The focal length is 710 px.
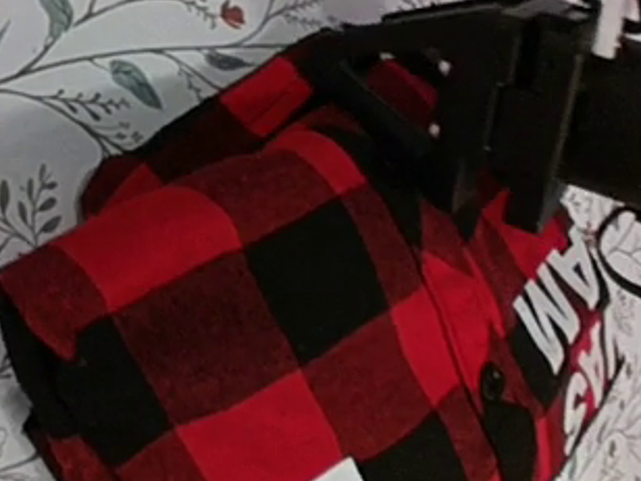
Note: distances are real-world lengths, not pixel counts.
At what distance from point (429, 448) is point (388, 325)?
44 millimetres

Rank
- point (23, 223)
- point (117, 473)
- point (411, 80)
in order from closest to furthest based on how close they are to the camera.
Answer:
1. point (117, 473)
2. point (23, 223)
3. point (411, 80)

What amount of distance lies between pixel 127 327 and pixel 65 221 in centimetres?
5.7

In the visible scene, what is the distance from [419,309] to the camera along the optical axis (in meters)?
0.219

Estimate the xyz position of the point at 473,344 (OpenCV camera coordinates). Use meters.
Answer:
(0.052, 0.035, 0.235)

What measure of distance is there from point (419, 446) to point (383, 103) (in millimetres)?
114

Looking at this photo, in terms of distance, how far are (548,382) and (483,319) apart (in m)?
0.053

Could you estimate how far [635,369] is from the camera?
0.470 meters

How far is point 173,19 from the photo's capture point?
0.793 feet

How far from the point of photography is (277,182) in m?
0.197

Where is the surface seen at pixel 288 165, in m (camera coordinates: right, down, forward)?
(-0.009, -0.021, 0.202)

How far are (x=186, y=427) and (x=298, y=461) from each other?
36 millimetres

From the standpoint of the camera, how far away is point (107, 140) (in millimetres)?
220

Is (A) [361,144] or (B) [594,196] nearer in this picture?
(A) [361,144]

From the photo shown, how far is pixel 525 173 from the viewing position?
0.212m

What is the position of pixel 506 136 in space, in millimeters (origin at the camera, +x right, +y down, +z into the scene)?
(57, -31, 212)

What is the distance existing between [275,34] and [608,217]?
256 millimetres

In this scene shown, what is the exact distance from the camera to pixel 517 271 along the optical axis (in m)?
0.274

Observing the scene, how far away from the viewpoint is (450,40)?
20.6cm

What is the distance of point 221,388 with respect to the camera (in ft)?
0.591

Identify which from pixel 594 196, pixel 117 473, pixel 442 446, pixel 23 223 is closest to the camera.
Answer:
pixel 117 473

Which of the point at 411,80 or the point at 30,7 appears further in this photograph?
the point at 411,80
